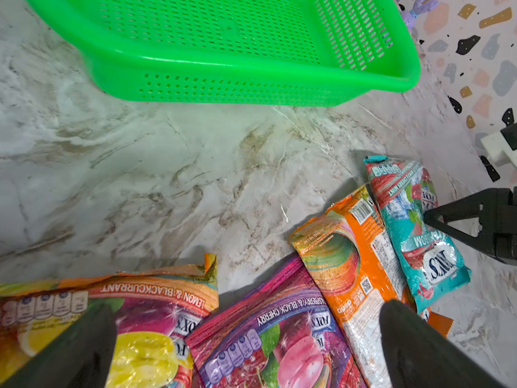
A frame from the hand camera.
Prompt: Is the basket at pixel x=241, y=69 at a distance of less than 0.3 metres from the tips of the gripper fingers?
Response: yes

